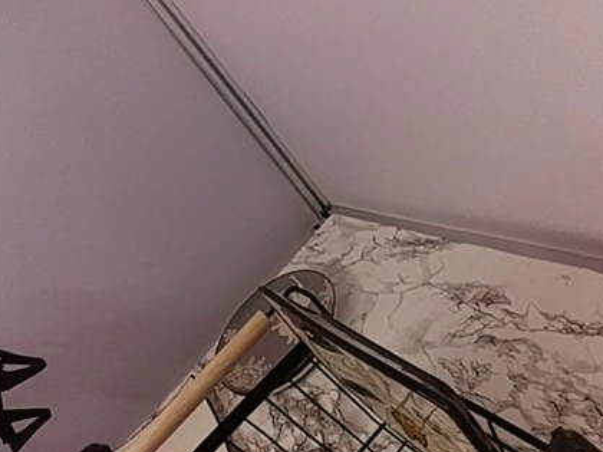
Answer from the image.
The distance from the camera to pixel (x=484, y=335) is 19.6 inches.
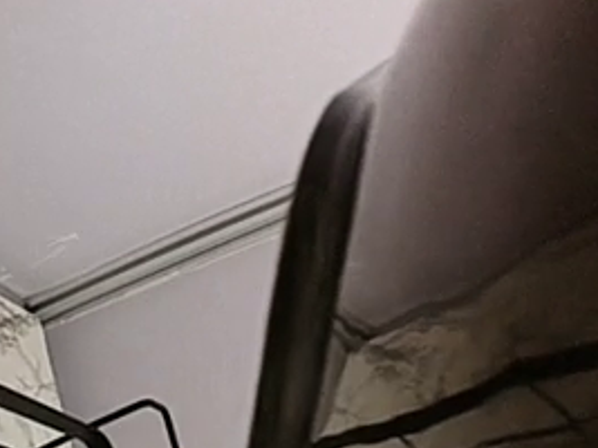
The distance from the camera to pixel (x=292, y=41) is 24.5 inches.
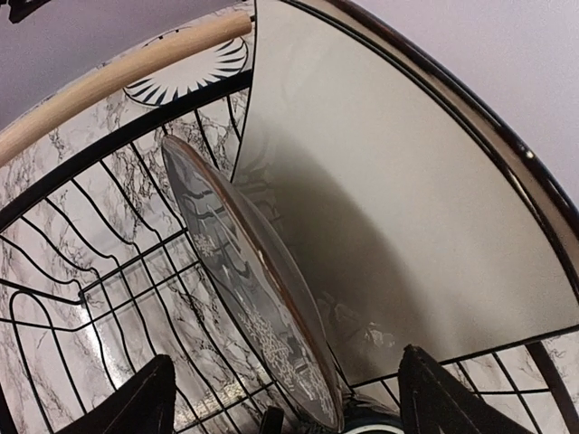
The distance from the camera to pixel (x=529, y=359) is 10.1 inches.
